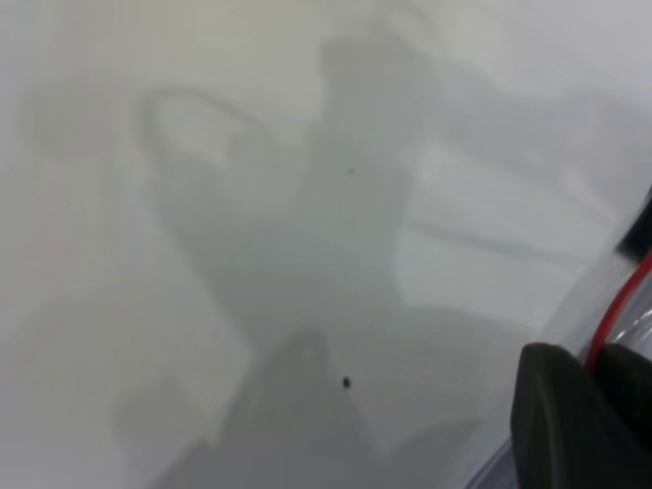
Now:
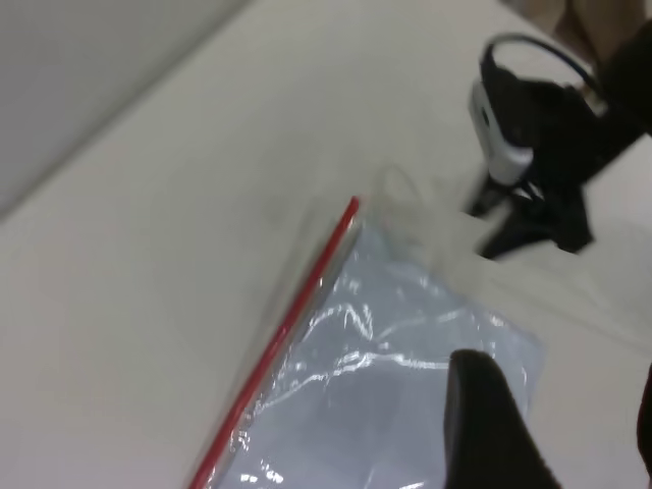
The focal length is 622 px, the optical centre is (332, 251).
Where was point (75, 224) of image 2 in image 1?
out of view
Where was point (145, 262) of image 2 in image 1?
out of view
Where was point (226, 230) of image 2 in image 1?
out of view
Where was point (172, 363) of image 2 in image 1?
out of view
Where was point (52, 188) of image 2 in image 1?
out of view
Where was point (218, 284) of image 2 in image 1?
out of view
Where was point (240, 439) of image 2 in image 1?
out of view
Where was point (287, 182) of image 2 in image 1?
out of view
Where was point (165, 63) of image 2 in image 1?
out of view
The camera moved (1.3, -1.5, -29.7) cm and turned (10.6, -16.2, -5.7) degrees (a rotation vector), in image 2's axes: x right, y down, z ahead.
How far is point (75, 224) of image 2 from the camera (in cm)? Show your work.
In image 1: out of view, so can't triangulate
Depth ≈ 51.2 cm
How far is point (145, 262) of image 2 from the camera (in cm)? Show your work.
In image 1: out of view, so can't triangulate
Depth ≈ 51.6 cm
